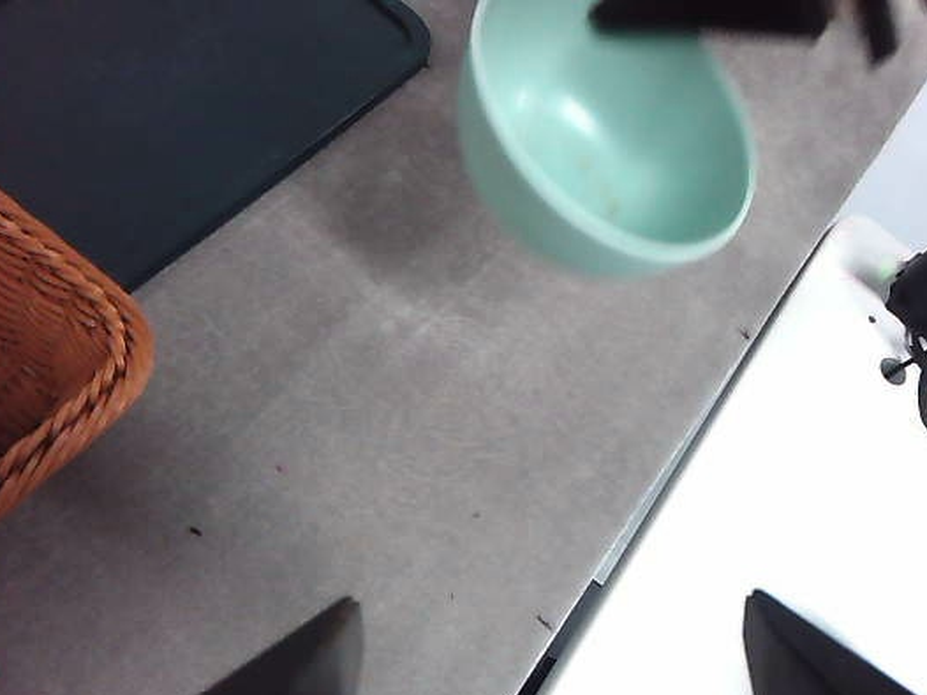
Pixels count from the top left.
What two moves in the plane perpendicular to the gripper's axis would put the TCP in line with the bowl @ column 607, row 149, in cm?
2.3 centimetres to the right, 6.0 centimetres up
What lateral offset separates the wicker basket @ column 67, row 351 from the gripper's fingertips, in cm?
19.0 centimetres to the left
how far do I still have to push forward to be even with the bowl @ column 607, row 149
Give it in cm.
about 28.8 centimetres
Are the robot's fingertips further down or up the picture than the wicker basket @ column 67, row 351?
down
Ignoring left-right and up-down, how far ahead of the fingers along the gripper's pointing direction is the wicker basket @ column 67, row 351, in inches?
about 7.7 inches
